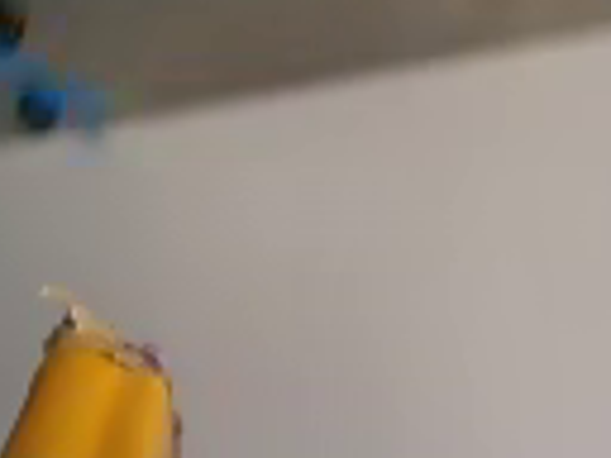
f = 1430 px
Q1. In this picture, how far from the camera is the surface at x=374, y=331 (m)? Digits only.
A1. 0.635

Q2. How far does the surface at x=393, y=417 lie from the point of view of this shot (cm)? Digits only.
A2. 64.7

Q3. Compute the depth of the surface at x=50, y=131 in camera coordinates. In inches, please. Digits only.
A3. 14.8

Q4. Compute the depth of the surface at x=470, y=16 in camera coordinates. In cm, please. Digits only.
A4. 36.6

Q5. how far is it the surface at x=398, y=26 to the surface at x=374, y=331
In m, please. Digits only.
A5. 0.287

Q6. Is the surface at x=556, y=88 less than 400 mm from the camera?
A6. Nope

